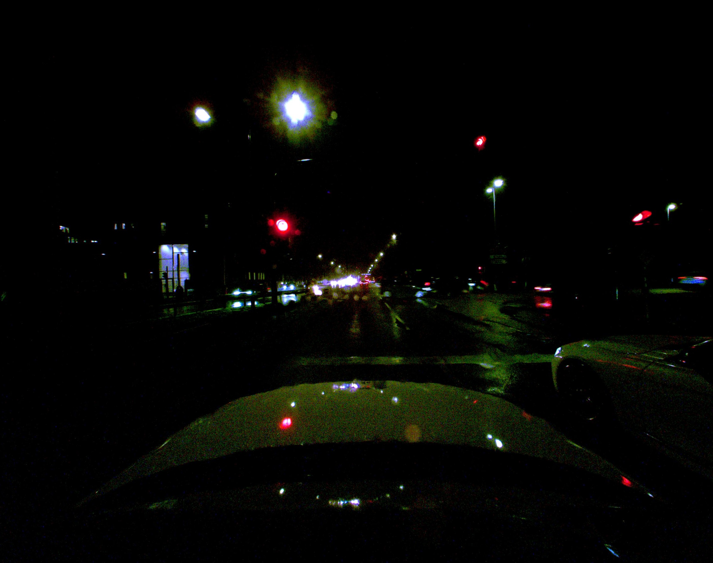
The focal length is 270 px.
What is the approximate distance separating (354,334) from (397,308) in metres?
6.61

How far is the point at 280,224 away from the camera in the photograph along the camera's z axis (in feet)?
28.8

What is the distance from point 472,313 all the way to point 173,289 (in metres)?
29.9

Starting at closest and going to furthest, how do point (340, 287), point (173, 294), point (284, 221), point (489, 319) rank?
point (284, 221) < point (489, 319) < point (173, 294) < point (340, 287)

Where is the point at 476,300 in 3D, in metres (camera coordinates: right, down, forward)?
(7.65, 1.34, 17.81)

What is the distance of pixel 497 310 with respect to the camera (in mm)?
12633

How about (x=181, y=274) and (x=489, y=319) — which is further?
(x=181, y=274)

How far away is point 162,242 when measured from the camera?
42732 mm

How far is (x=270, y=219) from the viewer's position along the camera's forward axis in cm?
881

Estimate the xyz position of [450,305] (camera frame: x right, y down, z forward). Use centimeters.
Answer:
(495, 142, 1487)

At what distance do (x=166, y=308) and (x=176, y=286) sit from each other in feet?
68.0

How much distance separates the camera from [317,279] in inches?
1278

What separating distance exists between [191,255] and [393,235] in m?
35.6

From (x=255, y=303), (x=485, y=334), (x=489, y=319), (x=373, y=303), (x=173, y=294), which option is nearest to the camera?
(x=485, y=334)

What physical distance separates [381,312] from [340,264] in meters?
30.3

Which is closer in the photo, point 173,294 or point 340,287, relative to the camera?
point 173,294

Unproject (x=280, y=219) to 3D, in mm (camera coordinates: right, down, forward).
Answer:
(-2702, -1996, 8875)

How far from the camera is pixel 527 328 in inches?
319

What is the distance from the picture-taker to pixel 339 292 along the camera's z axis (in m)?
42.3

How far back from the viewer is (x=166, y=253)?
2788 centimetres

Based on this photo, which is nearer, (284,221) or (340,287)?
(284,221)

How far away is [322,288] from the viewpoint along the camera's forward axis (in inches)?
748

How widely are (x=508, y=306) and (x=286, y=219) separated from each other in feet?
39.1
